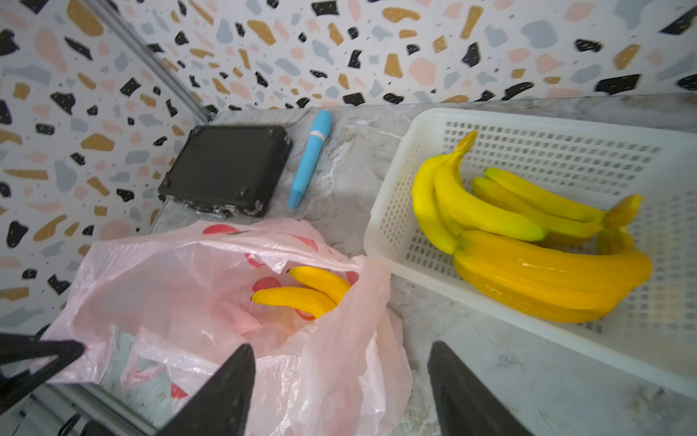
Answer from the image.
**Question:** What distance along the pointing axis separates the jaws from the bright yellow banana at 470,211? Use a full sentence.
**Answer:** The gripper's remaining advance to be level with the bright yellow banana at 470,211 is 22.9 cm.

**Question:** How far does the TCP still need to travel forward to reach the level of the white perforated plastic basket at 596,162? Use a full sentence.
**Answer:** Along the gripper's pointing direction, the white perforated plastic basket lies ahead of the fingertips by 26.8 cm.

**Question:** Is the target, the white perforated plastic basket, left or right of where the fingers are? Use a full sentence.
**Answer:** The side of the gripper that the white perforated plastic basket is on is the right.

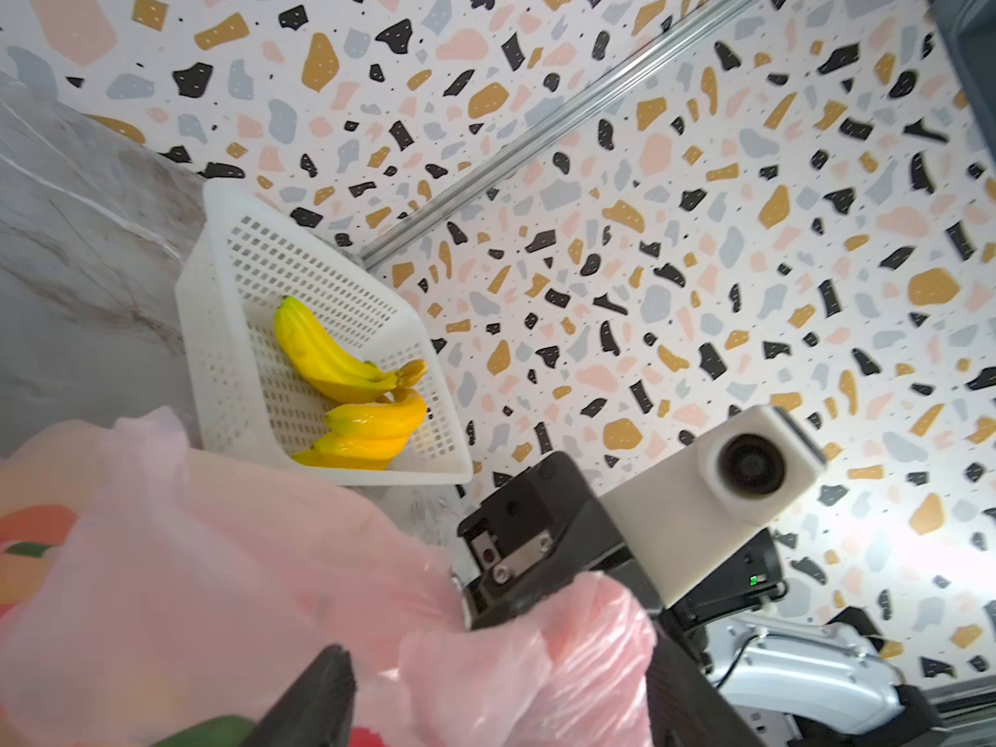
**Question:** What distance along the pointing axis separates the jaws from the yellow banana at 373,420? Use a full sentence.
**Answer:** The gripper's remaining advance to be level with the yellow banana at 373,420 is 33.9 cm.

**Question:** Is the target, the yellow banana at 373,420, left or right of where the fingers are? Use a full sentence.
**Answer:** The side of the gripper that the yellow banana at 373,420 is on is the left.

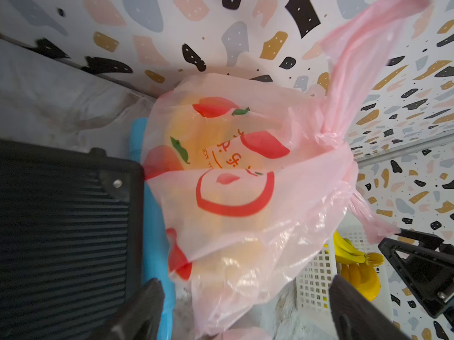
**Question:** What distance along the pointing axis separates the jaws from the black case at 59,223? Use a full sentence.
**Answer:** The gripper's remaining advance to be level with the black case is 4.3 cm.

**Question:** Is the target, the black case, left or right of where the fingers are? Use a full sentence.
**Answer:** The side of the gripper that the black case is on is the left.

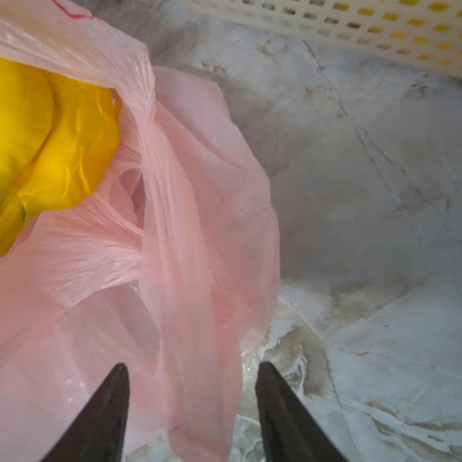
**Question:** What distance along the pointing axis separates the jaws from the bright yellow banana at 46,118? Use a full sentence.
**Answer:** The gripper's remaining advance to be level with the bright yellow banana at 46,118 is 5.9 cm.

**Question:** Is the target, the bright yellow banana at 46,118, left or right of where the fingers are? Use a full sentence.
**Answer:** The side of the gripper that the bright yellow banana at 46,118 is on is the left.

